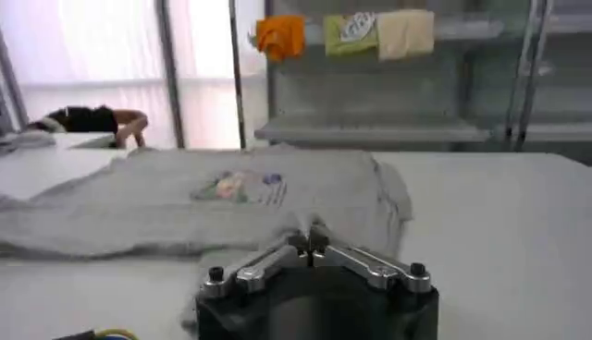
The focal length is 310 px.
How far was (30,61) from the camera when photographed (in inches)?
80.15

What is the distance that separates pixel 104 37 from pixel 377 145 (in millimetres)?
1800

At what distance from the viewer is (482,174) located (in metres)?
0.526

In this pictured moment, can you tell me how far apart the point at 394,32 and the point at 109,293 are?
1120mm

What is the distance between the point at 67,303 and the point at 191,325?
4.77 inches

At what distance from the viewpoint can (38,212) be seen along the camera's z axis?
0.429 meters

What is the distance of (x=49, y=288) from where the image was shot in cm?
27.8

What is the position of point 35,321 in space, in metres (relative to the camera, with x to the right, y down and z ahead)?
(-0.210, 0.116, 0.242)

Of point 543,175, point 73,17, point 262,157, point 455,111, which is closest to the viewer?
point 543,175

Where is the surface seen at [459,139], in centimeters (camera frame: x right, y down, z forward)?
(59.8, -13.8, 114.2)

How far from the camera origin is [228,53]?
1758 millimetres

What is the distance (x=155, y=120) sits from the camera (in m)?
2.013

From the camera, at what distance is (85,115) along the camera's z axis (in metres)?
1.765

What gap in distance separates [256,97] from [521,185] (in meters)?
1.350

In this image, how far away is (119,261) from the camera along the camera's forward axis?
314 mm

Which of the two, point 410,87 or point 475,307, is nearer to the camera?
point 475,307

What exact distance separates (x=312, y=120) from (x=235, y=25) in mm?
528

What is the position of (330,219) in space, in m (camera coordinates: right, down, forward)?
(0.039, 0.054, 0.382)

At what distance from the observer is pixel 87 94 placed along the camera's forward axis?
2.044m

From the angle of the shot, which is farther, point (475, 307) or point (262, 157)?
point (262, 157)

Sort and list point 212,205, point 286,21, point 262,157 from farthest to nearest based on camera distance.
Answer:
point 286,21 → point 262,157 → point 212,205

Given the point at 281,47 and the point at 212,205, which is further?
the point at 281,47

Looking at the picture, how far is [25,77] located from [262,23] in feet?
6.513
